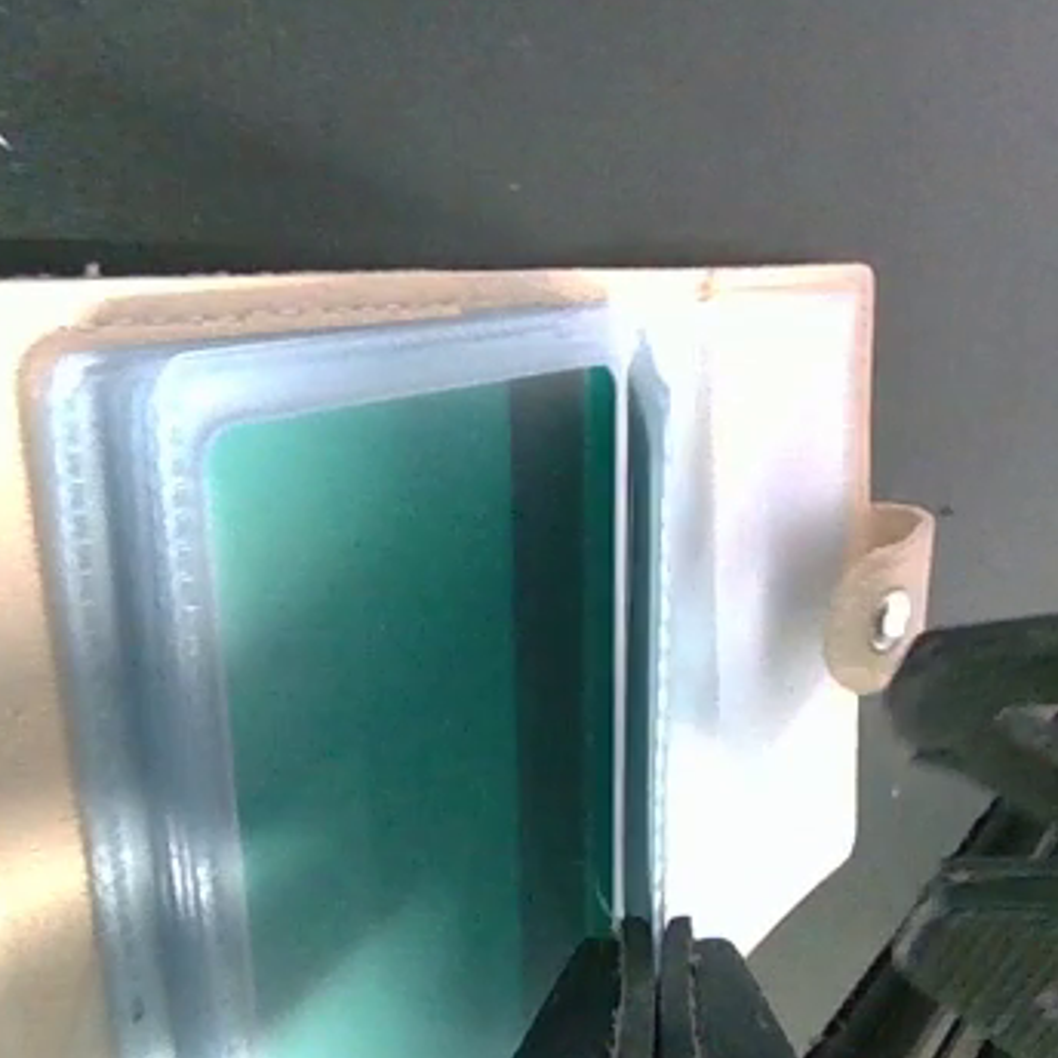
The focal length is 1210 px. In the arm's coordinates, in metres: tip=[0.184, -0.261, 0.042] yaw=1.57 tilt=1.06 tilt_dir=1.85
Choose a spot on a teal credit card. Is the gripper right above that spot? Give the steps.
Teal credit card: pixel (410, 548)
Spot straight below the gripper: (361, 901)
Gap right in the image ≈ 0.008 m
Gap up in the image ≈ 0.033 m
Image right, in the arm's axes = (cos(yaw), sin(yaw)) = (cos(1.57), sin(1.57)) = (0.001, 1.000)
Image up, in the arm's axes = (-sin(yaw), cos(yaw)) = (-1.000, 0.001)
Move = gap right · image right + gap up · image up = 0.008 · (0.001, 1.000) + 0.033 · (-1.000, 0.001) = (-0.033, 0.008) m
New position = tip + move = (0.184, -0.261) + (-0.033, 0.008) = (0.151, -0.253) m
Length of the move = √((-0.033)² + 0.008²) = 0.034 m
Lined up (within 0.02 m)? 0.034 ≥ 0.02, so no
